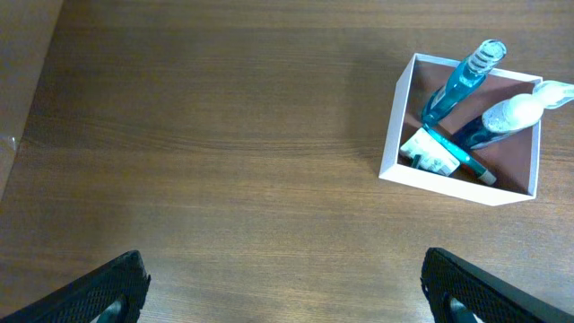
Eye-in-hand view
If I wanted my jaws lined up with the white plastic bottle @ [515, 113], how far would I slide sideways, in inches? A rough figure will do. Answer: My estimate is 12 inches to the right.
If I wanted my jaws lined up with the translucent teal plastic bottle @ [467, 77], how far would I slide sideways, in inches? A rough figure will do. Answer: My estimate is 10 inches to the right.
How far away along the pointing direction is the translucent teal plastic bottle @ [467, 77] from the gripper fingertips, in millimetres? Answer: That'd be 338 millimetres.
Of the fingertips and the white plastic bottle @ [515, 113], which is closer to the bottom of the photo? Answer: The fingertips are closer to the bottom edge than the white plastic bottle @ [515, 113].
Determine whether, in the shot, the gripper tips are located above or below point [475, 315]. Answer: In the shot, the gripper tips are above point [475, 315].
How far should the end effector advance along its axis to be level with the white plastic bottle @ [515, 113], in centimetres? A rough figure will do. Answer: 31 centimetres ahead.
